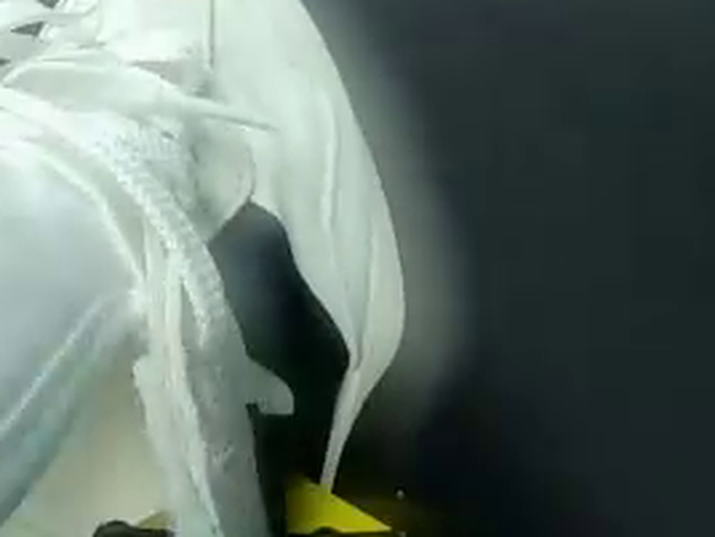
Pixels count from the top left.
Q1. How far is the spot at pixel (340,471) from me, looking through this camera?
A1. Roughly 166 millimeters.

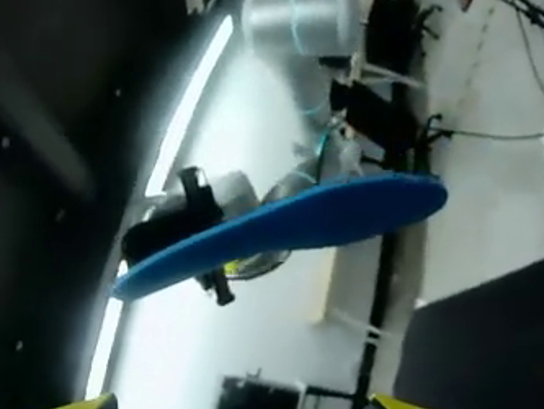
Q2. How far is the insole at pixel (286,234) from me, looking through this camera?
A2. Roughly 230 millimeters.

